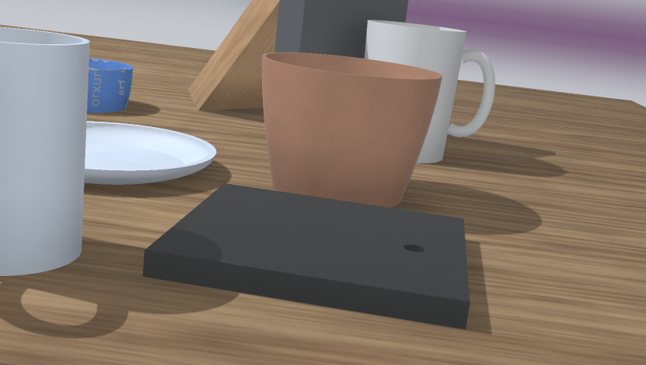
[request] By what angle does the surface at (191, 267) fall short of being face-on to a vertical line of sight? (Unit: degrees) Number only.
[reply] 90
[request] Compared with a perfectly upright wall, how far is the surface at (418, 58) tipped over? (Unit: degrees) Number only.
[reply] 2
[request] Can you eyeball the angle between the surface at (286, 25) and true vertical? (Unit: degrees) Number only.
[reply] 0
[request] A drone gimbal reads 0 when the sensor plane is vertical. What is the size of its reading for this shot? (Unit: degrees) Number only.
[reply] 14
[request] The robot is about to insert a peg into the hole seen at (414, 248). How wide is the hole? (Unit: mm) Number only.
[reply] 11
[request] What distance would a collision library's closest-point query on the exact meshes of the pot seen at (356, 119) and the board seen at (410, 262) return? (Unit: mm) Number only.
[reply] 23
